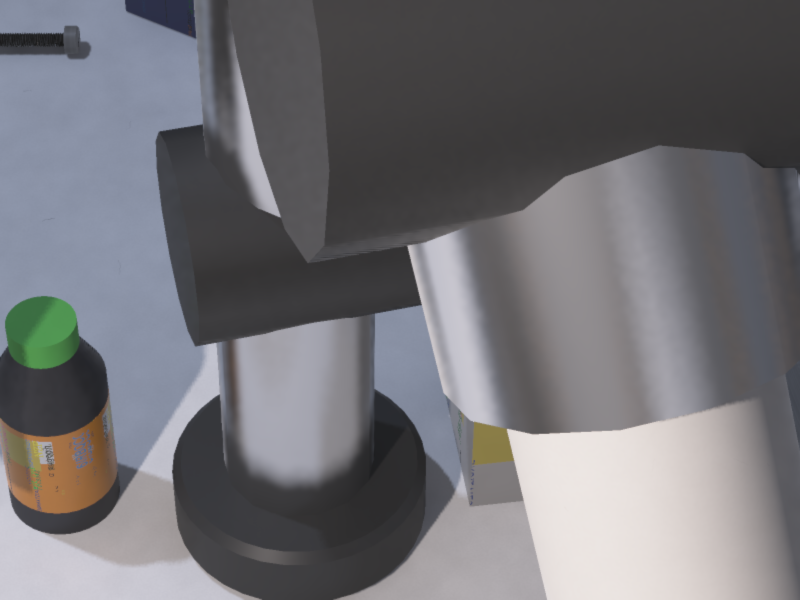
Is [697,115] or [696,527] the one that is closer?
[697,115]

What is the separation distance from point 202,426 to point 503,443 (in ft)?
0.442

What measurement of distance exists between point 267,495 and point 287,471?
21mm

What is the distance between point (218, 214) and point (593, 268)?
20.81 inches

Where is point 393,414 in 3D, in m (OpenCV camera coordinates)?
(-0.003, 0.051, 1.042)

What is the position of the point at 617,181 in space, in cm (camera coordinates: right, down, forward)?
(3.3, -1.8, 34.9)

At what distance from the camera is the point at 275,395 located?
947 mm

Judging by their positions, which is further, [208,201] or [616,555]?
[208,201]

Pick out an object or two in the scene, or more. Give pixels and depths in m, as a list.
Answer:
- bottle (55, 421): 0.983 m

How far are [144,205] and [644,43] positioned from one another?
2.853 ft

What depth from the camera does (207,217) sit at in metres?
0.871

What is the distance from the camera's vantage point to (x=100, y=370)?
3.269ft

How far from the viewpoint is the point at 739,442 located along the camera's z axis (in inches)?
14.84

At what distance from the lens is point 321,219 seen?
346 mm

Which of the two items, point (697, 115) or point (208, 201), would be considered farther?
point (208, 201)

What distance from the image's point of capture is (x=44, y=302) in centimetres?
98.2

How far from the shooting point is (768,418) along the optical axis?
381 mm

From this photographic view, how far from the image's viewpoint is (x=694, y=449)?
14.72 inches
